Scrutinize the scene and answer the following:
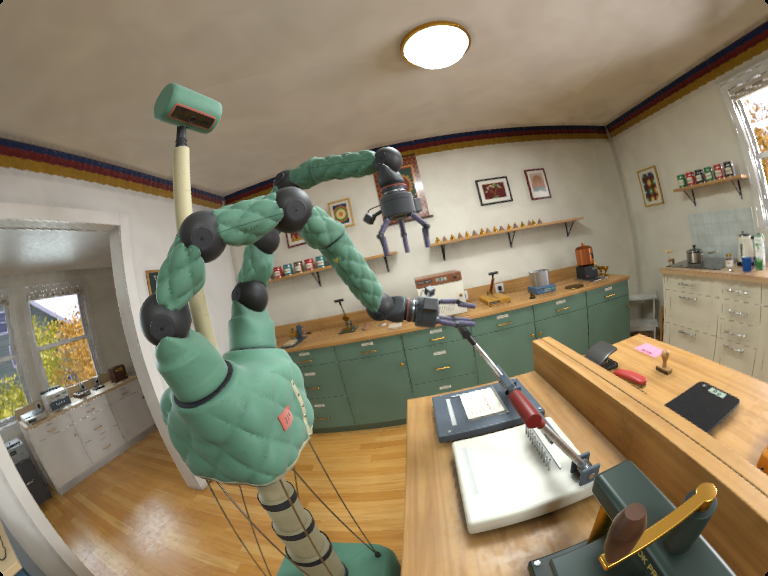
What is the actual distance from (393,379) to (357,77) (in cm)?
212.4

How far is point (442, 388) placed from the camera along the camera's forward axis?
2.138 m

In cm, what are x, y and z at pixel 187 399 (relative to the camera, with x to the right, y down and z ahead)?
(-40.1, 22.7, 46.1)

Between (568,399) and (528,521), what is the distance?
433 millimetres

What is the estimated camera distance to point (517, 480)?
16.50 inches

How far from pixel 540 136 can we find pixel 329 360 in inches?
118.34

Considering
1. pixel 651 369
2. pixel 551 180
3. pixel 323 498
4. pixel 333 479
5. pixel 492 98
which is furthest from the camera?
pixel 551 180

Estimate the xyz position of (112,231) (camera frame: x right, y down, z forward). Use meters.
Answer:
(-1.928, -0.401, 1.367)

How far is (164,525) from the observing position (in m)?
1.052

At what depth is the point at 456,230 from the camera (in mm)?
2612

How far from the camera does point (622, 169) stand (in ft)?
7.578

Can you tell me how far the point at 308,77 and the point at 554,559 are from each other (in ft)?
6.508

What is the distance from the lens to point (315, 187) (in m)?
2.681

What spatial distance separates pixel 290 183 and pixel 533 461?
0.954m

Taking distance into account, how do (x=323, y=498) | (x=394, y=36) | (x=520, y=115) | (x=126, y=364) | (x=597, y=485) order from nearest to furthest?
(x=597, y=485), (x=394, y=36), (x=323, y=498), (x=520, y=115), (x=126, y=364)

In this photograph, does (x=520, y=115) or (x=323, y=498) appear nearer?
(x=323, y=498)

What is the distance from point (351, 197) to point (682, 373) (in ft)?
8.942

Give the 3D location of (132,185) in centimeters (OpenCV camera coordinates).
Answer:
(-188.1, -76.7, 147.0)

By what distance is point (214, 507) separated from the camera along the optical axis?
4.386ft

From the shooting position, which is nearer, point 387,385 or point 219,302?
point 387,385

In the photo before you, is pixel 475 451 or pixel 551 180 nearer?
pixel 475 451

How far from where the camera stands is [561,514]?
1.082ft

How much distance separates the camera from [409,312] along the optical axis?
73.2 cm
